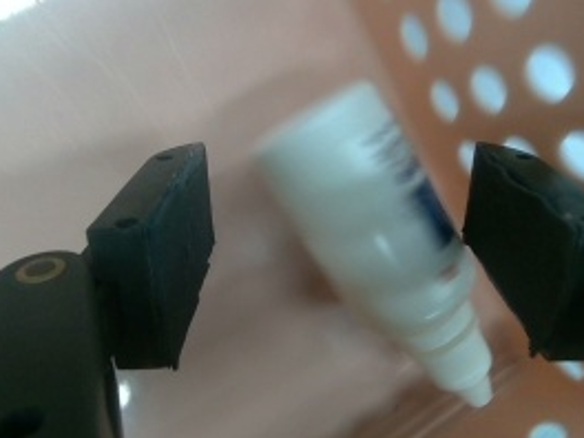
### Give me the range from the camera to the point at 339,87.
Approximately 4.7 inches

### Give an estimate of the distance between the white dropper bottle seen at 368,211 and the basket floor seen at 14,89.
Approximately 3.2 inches

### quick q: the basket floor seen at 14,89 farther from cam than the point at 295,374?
Nope

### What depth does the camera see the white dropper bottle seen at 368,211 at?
Approximately 3.8 inches

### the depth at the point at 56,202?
Approximately 4.3 inches

